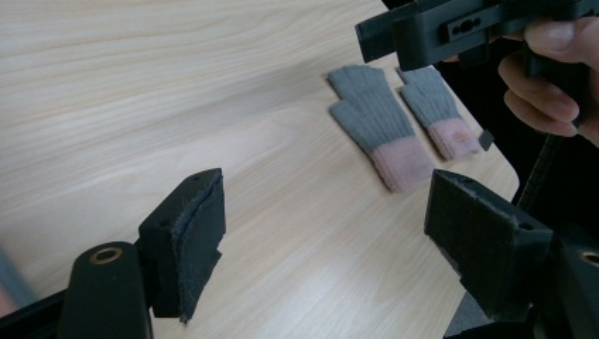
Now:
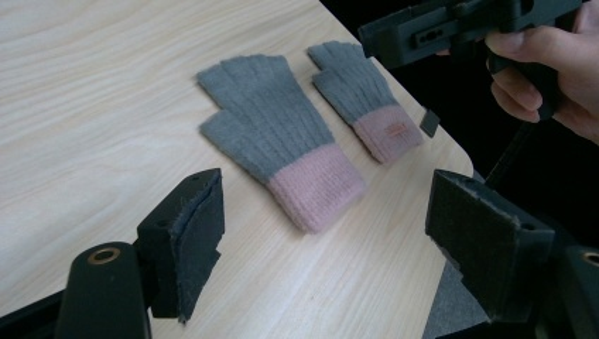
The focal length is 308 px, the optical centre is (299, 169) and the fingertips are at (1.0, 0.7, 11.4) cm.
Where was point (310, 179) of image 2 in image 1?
[400, 157]
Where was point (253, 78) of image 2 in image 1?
[363, 81]
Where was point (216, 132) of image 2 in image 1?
[339, 113]
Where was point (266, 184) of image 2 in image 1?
[370, 153]
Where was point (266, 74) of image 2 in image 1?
[371, 80]
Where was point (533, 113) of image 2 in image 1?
[567, 126]
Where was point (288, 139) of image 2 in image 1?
[385, 127]
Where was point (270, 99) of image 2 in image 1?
[373, 98]
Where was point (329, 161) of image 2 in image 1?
[412, 148]
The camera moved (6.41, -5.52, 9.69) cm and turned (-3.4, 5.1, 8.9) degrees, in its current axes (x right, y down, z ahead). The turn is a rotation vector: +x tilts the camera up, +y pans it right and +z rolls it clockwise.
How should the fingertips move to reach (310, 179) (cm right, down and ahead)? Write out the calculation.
In image 1: (400, 157)
Lens distortion: small
Corrected for the turn = (400, 157) rotated by (3.4, -5.1, -8.9) degrees = (367, 126)
Shift in x = 367 − 310 = 57 px
Pixels from centre = 367 − 299 = 68 px
Depth = (focal length × move right − pixels from centre × move ahead) ÷ shift = (308 × 6.41 − 68 × 9.69) ÷ 57 = (1974.28 − 658.92) ÷ 57 = 1315.36 ÷ 57 = 23.1 cm
Right of the camera = (x − centre x) × depth ÷ focal length = (310 − 299) × 23.1 ÷ 308 = 0.8 cm
Down from the camera = (y − centre y) × depth ÷ focal length = (179 − 169) × 23.1 ÷ 308 = 0.8 cm
From the fingertips = (right, down, depth) − fingertips = (0.8, 0.8, 23.1) − (1.0, 0.7, 11.4) = (-0.2, 0.1, 11.7) cm
Between the fingers? no
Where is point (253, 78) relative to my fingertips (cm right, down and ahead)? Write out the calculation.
In image 1: (363, 81)
Lens distortion: small
Corrected for the turn = (363, 81) rotated by (3.4, -5.1, -8.9) degrees = (320, 55)
Shift in x = 320 − 253 = 67 px
Pixels from centre = 320 − 299 = 21 px
Depth = (focal length × move right − pixels from centre × move ahead) ÷ shift = (308 × 6.41 − 21 × 9.69) ÷ 67 = (1974.28 − 203.49) ÷ 67 = 1770.79 ÷ 67 = 26.4 cm
Right of the camera = (x − centre x) × depth ÷ focal length = (253 − 299) × 26.4 ÷ 308 = -3.9 cm
Down from the camera = (y − centre y) × depth ÷ focal length = (78 − 169) × 26.4 ÷ 308 = -7.8 cm
From the fingertips = (right, down, depth) − fingertips = (-3.9, -7.8, 26.4) − (1.0, 0.7, 11.4) = (-4.9, -8.5, 15.0) cm
Between the fingers? no
